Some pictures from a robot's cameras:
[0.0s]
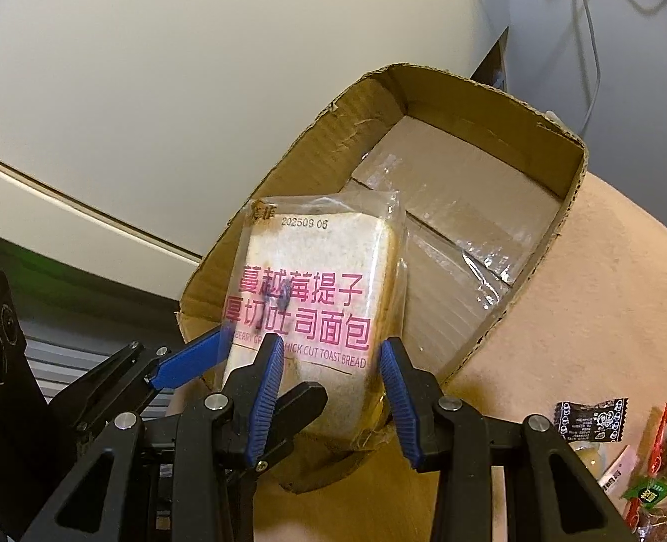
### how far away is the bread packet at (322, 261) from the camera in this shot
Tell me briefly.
Maybe 5 inches.

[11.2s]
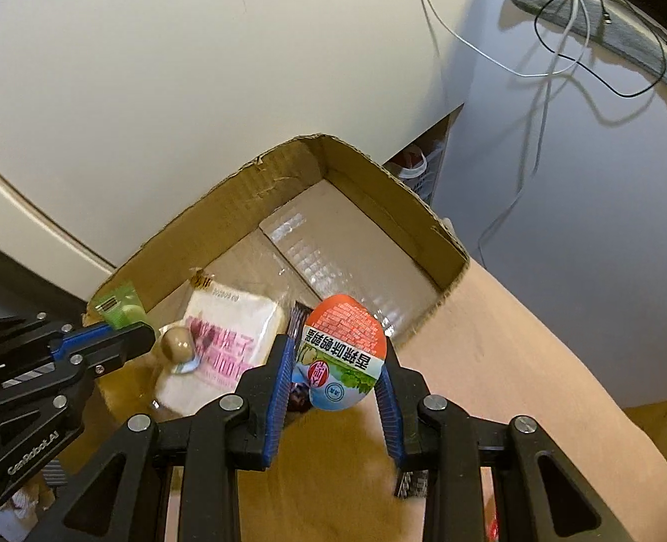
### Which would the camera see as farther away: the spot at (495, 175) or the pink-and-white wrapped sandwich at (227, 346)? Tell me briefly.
Looks like the spot at (495, 175).

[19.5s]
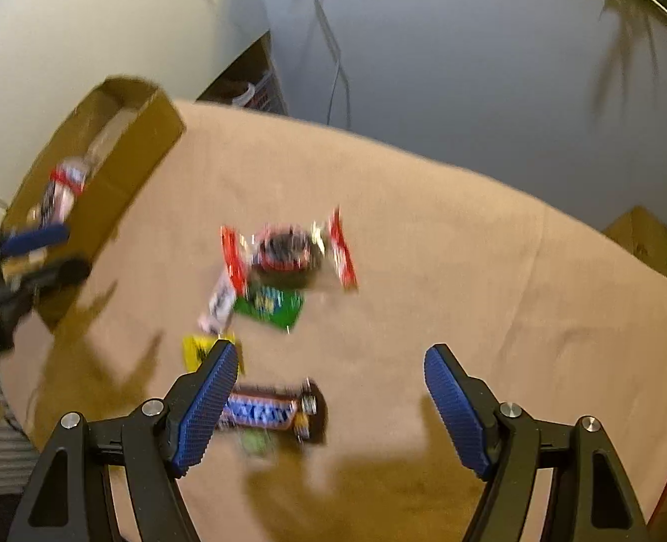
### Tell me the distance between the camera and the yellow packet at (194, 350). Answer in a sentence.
It's roughly 8 inches from the lens.

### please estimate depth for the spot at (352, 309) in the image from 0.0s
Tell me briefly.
Depth: 5 inches.

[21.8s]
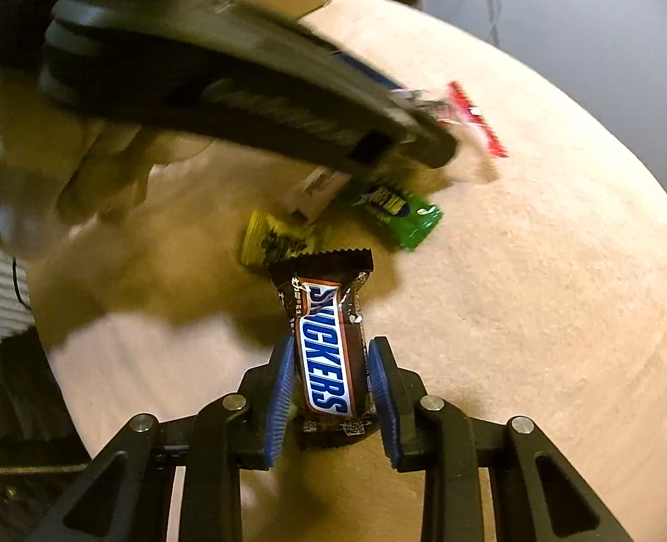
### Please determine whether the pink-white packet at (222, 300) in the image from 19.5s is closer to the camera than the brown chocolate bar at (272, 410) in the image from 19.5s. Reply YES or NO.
NO

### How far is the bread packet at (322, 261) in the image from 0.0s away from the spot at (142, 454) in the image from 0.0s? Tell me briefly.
Approximately 4 inches.

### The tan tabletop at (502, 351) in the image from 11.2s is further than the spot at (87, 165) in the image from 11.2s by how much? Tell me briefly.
Around 2 inches, I think.

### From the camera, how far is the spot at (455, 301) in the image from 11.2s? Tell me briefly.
Somewhere near 9 inches.

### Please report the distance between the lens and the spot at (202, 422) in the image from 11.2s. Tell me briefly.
Close to 3 inches.

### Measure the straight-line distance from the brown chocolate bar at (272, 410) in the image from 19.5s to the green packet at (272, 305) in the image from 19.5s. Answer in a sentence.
It comes to 3 inches.

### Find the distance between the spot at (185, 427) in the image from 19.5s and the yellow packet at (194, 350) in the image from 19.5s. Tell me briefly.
Just about 6 inches.

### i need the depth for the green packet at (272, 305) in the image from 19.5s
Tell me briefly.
8 inches.

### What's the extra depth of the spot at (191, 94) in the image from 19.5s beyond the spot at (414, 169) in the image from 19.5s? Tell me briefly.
by 10 inches

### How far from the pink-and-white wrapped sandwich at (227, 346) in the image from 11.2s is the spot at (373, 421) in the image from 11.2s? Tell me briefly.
Somewhere around 5 inches.

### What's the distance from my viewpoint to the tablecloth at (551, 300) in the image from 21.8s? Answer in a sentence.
The tablecloth at (551, 300) in the image from 21.8s sits about 5 inches away.

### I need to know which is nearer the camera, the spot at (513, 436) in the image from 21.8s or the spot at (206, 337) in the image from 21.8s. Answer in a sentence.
The spot at (513, 436) in the image from 21.8s is nearer the lens.

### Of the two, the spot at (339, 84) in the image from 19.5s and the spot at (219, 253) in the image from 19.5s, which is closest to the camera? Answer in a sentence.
The spot at (219, 253) in the image from 19.5s is nearer the lens.

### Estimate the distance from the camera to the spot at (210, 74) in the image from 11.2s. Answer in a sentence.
It's roughly 7 inches from the lens.

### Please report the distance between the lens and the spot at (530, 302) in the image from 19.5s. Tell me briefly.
Around 7 inches.

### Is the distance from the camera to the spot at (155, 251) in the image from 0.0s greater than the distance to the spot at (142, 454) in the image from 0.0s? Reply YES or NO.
YES

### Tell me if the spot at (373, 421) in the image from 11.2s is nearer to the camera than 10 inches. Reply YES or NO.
YES

